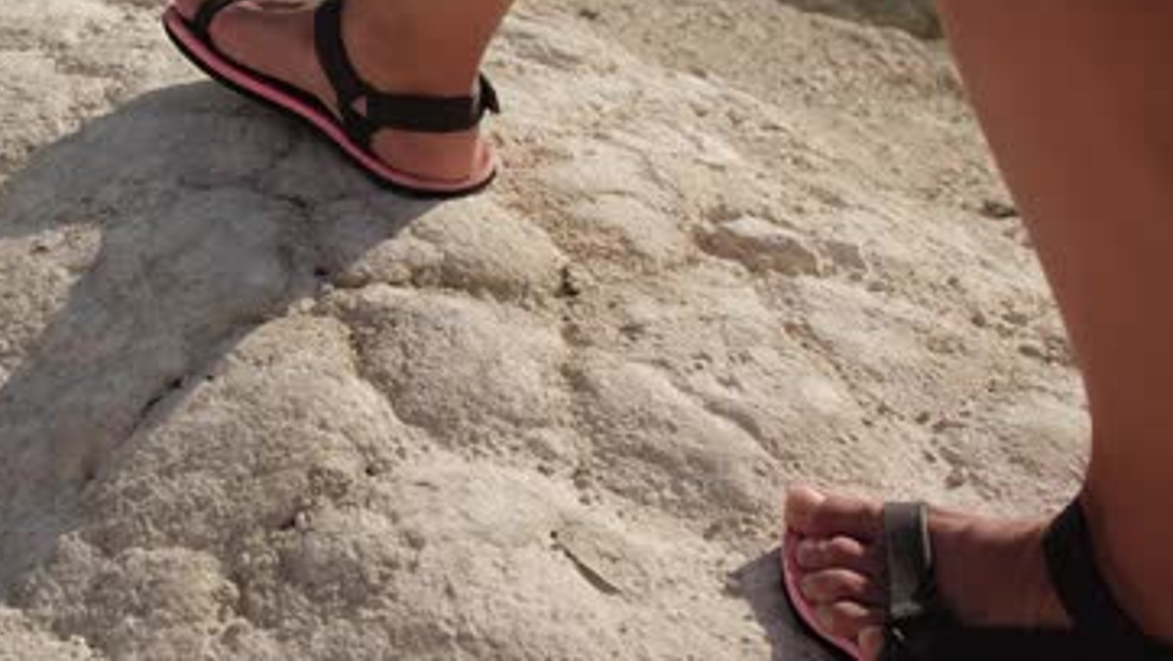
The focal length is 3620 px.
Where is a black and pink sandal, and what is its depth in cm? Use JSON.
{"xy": [348, 98], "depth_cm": 227.5}
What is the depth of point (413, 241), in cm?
224.4
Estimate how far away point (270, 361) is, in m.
2.135
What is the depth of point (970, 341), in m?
2.305
